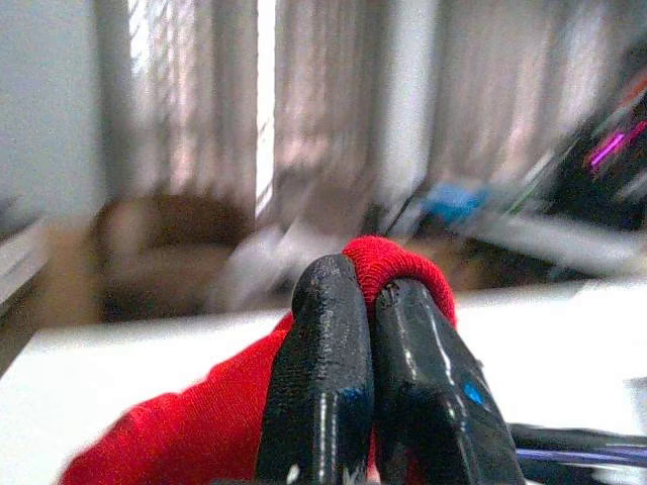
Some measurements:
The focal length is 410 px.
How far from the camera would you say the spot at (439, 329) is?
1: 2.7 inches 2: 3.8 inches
1

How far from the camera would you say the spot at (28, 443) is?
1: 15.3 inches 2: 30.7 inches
1

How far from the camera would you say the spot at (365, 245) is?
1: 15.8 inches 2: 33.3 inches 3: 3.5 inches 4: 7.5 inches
3

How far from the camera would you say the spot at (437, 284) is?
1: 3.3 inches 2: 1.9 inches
1

